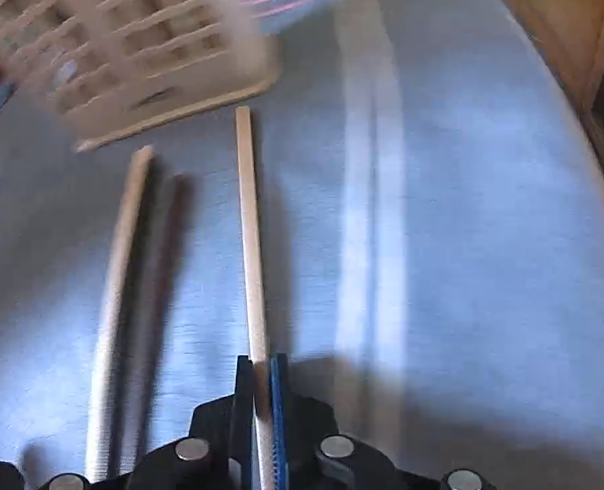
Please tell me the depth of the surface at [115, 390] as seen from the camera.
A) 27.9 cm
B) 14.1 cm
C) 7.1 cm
B
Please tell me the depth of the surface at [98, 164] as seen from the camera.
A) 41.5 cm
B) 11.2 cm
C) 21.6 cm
C
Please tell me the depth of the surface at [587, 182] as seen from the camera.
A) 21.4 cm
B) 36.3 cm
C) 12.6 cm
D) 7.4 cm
C
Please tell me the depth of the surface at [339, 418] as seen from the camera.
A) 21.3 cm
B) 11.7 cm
B
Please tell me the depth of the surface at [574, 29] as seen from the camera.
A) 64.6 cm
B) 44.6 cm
A
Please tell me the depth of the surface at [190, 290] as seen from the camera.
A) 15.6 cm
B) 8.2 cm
A
